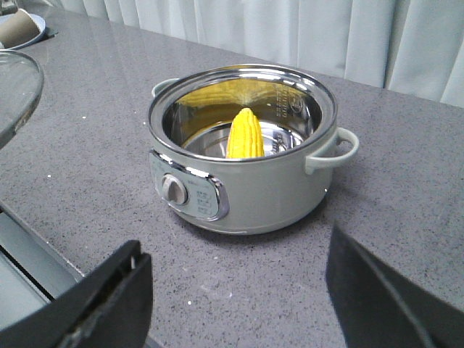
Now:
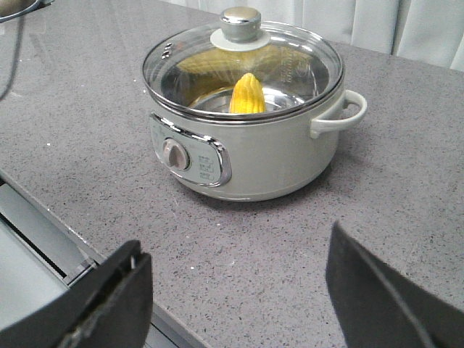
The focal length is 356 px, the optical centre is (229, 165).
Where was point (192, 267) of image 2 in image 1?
[189, 302]
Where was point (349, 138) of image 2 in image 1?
[343, 170]
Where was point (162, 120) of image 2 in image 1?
[162, 156]
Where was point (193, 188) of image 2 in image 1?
[191, 222]
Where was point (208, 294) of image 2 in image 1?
[205, 330]
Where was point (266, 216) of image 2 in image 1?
[263, 249]
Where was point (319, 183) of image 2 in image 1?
[315, 216]
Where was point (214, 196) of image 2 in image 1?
[211, 229]
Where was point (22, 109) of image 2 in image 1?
[24, 141]
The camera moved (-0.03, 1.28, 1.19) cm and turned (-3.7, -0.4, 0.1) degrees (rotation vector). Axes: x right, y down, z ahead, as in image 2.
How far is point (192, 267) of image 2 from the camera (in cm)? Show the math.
In image 1: (189, 302)
Lens distortion: small
Without the rotation = (189, 302) rotated by (3.7, 0.4, -0.1) degrees = (193, 276)
Parallax in y = 276 - 267 = 9 px, too small to triangulate
Depth by eye: about 38.9 cm
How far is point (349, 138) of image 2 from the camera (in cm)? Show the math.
In image 1: (343, 170)
Lens distortion: small
Without the rotation = (343, 170) rotated by (3.7, 0.4, -0.1) degrees = (346, 147)
Parallax in y = 147 - 138 = 9 px, too small to triangulate
Depth by eye: about 53.6 cm
